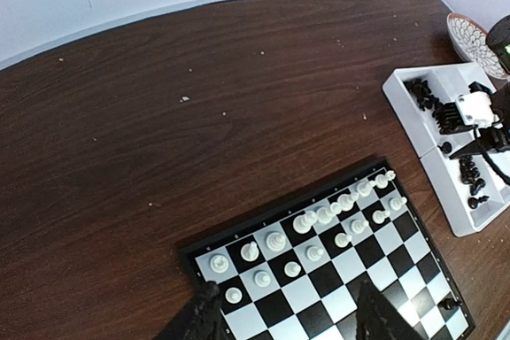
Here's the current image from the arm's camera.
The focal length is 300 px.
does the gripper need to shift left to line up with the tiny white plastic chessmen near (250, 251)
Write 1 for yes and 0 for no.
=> 1
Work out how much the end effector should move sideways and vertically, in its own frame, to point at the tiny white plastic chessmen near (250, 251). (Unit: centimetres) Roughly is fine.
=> 4 to the left and 11 down
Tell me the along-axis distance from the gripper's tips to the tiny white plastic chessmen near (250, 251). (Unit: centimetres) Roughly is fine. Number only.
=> 14
